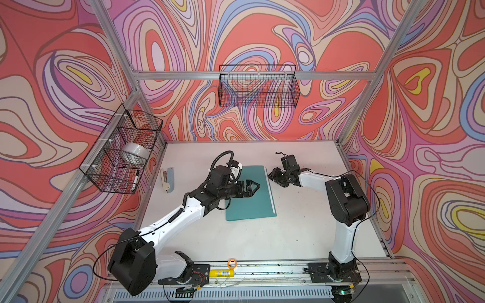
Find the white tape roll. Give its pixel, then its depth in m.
(139, 150), 0.772 m
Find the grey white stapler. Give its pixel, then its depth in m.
(167, 176), 1.025 m
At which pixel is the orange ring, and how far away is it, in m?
(231, 259), 0.773 m
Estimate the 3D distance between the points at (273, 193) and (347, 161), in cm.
58.4
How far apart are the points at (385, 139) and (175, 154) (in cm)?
127.6
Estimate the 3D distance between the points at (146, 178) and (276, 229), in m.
0.77
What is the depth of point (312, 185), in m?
0.69
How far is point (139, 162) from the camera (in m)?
0.74
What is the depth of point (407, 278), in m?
0.74
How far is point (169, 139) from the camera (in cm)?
125.7
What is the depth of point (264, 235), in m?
0.86
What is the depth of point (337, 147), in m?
1.24
